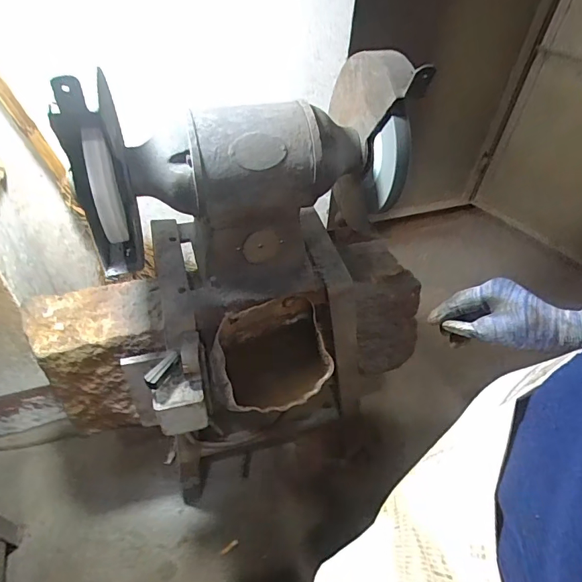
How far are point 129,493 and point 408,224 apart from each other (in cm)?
161.6

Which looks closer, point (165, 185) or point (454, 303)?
point (454, 303)

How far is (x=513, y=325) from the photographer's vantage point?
421 mm

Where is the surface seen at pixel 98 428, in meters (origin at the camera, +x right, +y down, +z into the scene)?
(-0.418, 0.299, 0.944)

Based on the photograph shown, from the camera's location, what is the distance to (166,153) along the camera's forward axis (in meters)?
0.586

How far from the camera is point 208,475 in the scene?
125.1 cm

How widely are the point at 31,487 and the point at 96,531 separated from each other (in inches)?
9.26

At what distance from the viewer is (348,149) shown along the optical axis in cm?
66.9

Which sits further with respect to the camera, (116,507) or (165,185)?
(116,507)

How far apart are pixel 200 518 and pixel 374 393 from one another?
0.637 metres

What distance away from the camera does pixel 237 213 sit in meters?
0.655

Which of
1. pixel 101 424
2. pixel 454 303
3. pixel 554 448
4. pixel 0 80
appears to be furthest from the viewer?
pixel 101 424

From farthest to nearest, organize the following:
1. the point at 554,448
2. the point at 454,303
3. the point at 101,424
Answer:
1. the point at 101,424
2. the point at 454,303
3. the point at 554,448

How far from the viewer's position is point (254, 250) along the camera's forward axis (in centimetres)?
73.5

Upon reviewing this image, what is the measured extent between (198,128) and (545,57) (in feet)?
5.357

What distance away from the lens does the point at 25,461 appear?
1276mm

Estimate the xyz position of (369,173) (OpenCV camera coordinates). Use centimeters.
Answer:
(12.9, -19.2, 71.3)

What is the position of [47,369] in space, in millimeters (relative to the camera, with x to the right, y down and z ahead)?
(-449, 144, 802)

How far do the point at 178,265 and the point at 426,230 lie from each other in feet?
5.370

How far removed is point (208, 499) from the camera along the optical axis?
47.99 inches

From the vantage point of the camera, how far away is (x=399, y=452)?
4.233 feet

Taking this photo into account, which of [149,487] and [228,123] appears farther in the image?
[149,487]

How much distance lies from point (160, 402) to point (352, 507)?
79.1 centimetres
